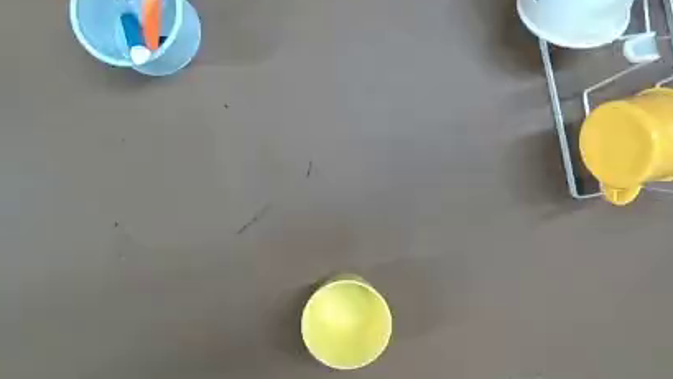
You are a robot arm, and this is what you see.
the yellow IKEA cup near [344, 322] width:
8.4 centimeters
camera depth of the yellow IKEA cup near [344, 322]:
60.4 centimeters
